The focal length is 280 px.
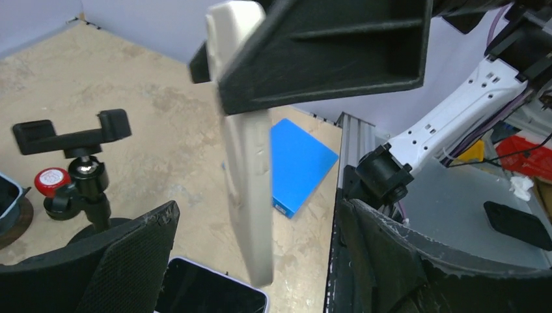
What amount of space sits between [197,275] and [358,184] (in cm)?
31.1

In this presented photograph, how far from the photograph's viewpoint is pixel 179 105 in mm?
600

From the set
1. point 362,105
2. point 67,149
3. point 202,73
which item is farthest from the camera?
point 362,105

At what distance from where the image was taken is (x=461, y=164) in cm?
74.4

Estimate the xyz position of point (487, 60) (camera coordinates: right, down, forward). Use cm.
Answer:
(29.8, -14.1, 39.7)

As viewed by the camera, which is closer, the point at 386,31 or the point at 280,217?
the point at 386,31

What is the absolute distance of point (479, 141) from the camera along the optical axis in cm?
73.9

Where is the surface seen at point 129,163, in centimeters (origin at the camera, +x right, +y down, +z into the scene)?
(-25.5, 0.7, 47.2)

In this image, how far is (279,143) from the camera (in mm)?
606

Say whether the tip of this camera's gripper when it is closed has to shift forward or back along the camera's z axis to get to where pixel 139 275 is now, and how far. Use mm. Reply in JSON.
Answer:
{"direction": "back", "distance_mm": 43}

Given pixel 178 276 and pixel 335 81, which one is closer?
pixel 335 81

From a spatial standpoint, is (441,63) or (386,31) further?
(441,63)

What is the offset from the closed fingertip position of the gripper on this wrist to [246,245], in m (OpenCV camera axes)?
(-0.010, 0.021, 0.002)

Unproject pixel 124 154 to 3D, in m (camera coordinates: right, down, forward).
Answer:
(-0.270, -0.009, 0.481)

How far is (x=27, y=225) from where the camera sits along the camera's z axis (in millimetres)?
363

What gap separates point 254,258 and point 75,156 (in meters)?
0.18

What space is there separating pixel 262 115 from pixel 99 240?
0.239ft

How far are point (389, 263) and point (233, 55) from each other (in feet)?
0.33

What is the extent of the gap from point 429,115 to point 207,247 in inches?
15.60

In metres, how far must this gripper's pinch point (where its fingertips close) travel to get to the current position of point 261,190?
0.02

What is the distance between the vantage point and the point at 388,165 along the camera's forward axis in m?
0.45

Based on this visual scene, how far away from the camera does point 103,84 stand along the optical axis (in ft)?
1.87

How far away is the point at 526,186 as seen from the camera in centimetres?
76.1

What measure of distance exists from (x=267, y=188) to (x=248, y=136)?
2.7 cm

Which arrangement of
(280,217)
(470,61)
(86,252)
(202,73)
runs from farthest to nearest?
(470,61) > (280,217) > (202,73) > (86,252)

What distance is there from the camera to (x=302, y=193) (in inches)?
20.67

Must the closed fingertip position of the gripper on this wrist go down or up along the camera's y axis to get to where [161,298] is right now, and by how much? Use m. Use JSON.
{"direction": "down", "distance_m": 0.151}
